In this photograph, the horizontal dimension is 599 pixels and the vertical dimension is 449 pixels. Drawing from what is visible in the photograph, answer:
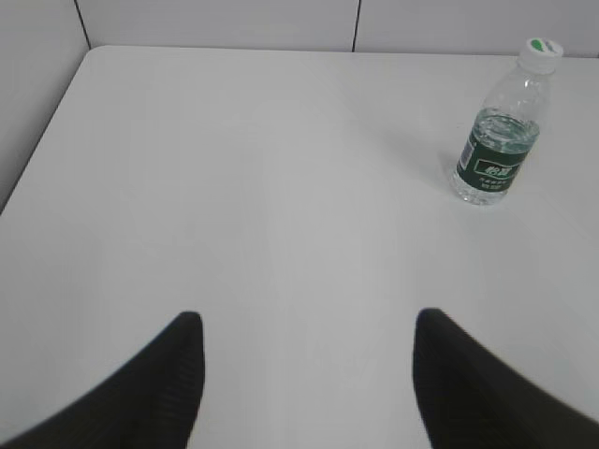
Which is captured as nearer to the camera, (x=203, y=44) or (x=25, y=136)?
(x=25, y=136)

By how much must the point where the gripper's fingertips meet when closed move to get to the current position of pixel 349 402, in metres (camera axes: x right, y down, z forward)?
(0.036, 0.115, 0.240)

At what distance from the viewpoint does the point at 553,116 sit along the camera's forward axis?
623 mm

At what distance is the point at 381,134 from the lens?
1.918 ft

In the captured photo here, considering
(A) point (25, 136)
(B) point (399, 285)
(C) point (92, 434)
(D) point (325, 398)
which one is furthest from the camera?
(A) point (25, 136)

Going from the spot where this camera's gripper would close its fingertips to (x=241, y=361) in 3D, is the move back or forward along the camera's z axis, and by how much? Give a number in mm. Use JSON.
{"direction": "forward", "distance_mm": 258}

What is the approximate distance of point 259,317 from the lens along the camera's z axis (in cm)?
40.5

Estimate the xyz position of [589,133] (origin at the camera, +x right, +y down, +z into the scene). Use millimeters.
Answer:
(375, -99, 602)

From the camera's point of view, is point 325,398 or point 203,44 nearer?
point 325,398

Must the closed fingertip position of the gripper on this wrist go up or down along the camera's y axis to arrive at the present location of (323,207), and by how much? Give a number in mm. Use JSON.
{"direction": "up", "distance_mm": 38}

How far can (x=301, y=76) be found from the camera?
2.193 ft

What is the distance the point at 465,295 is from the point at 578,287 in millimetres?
111

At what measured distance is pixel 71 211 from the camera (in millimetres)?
478

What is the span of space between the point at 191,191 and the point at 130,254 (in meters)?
0.098

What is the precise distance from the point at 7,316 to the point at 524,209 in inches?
20.28

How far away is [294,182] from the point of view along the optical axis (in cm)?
51.9

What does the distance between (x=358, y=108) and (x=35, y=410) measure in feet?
1.583

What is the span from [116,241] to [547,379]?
403mm

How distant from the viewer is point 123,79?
0.645 meters

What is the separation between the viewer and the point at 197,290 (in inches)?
16.58

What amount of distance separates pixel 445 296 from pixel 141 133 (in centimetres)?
39.7

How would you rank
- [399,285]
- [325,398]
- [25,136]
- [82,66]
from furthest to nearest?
[82,66] → [25,136] → [399,285] → [325,398]

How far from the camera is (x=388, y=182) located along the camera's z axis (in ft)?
1.723

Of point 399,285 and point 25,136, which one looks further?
point 25,136

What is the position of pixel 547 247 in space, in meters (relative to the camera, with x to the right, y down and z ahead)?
(0.251, 0.039, 0.471)

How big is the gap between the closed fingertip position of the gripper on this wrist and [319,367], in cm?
27.5

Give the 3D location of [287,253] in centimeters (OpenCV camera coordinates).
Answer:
(-1.2, 4.4, 45.3)
